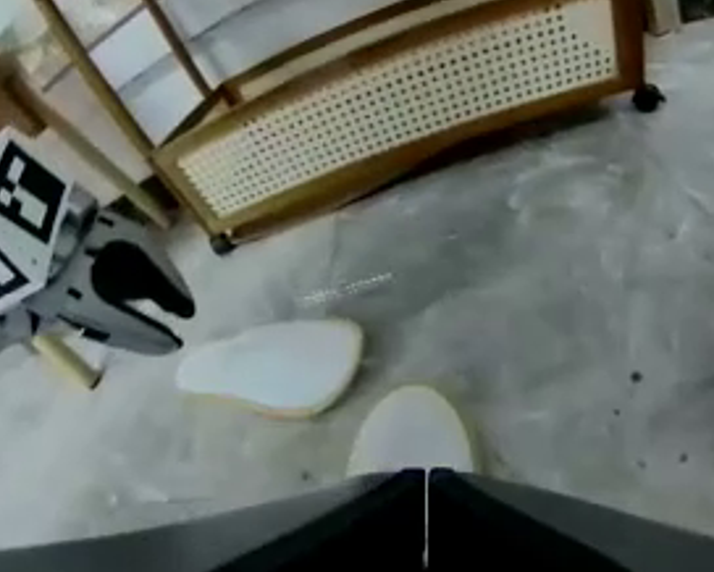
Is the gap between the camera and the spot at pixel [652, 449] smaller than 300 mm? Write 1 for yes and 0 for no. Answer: 1
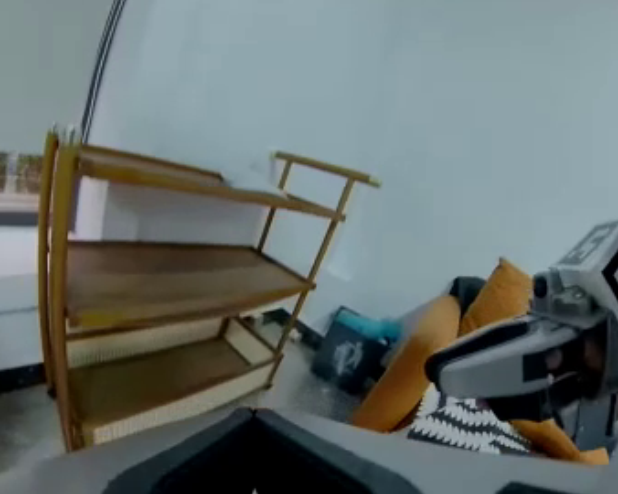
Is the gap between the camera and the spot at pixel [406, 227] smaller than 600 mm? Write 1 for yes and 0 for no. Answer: 0
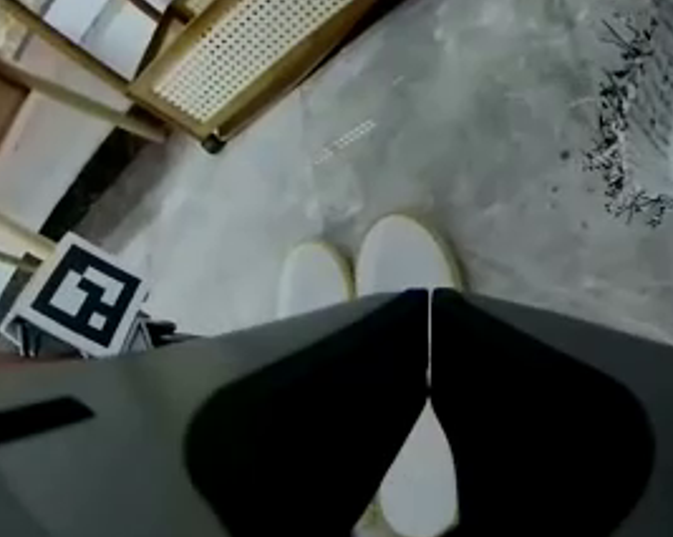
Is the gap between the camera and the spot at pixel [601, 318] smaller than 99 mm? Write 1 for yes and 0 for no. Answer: 0
